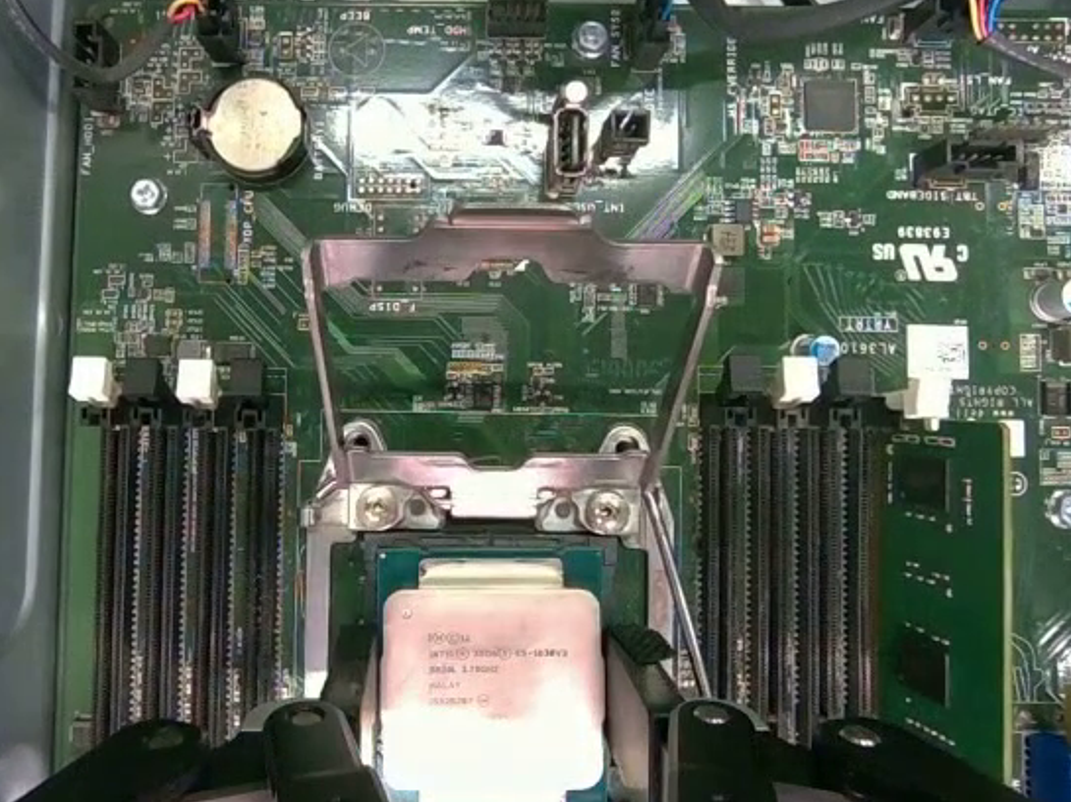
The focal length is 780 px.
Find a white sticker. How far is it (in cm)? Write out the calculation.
Pixel: (936, 348)
Edges: (906, 351), (967, 351)
Apparent span = 967 − 906 = 61 px
Physical span ≈ 1.3 cm
Depth = focal length × physical span ÷ apparent span = 780 × 1.3 ÷ 61 = 16.6 cm
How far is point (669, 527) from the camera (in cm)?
16.1
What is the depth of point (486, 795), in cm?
15.2
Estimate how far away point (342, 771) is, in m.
0.095
